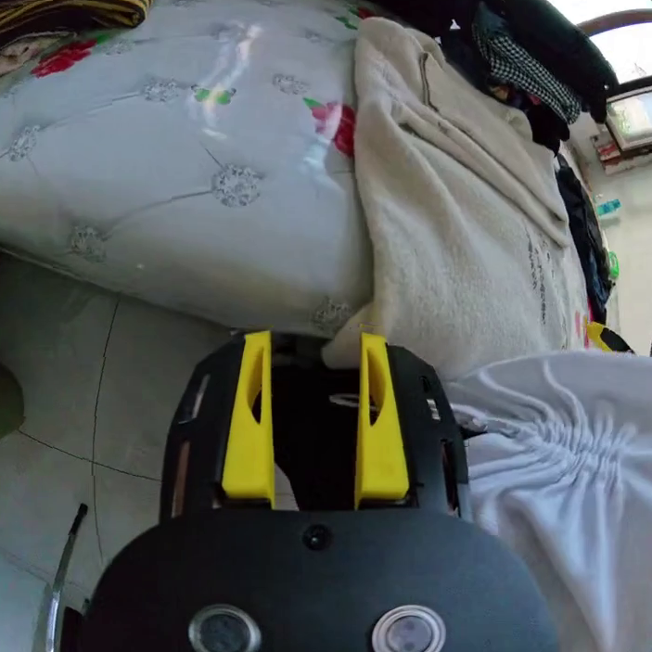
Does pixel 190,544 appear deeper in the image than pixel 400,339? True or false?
false
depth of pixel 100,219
0.145 metres
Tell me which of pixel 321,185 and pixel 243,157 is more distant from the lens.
pixel 321,185
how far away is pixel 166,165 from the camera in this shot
0.156 metres
